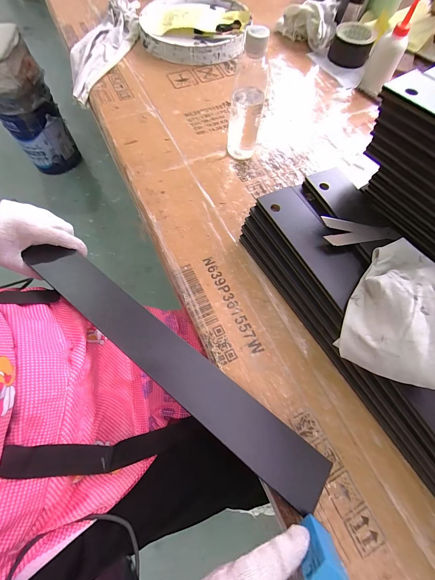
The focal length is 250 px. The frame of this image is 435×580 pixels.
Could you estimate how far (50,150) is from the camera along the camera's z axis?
124.8 cm

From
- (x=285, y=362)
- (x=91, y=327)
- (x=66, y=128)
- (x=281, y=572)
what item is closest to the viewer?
(x=281, y=572)

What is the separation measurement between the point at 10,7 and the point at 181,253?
260.2 centimetres

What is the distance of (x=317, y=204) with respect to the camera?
37.9 cm

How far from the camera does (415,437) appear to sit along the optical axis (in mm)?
277

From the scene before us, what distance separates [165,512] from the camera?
0.343 m

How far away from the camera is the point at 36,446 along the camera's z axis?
0.837ft

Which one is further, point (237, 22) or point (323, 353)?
point (237, 22)

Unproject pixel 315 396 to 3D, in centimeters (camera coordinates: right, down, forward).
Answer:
(12.4, 13.5, 32.0)

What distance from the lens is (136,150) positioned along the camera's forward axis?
49.0 centimetres

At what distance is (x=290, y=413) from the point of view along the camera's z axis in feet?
1.020

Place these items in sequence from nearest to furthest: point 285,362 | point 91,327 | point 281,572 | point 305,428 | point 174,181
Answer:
point 281,572
point 305,428
point 285,362
point 91,327
point 174,181

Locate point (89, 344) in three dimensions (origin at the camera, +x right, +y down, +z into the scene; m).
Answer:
(-0.178, 0.076, 0.350)

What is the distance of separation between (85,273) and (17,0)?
2.491 meters

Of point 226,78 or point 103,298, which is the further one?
point 226,78

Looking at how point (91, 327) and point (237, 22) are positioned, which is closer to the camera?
point (91, 327)

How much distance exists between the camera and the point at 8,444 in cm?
24.1

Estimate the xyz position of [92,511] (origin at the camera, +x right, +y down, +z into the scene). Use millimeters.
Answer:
(-146, 258, 294)

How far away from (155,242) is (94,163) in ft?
4.528

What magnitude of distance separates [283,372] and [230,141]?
0.432 m

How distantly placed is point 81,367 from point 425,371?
370mm

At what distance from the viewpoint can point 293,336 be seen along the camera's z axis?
35.3cm

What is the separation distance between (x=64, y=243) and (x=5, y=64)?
1043 millimetres
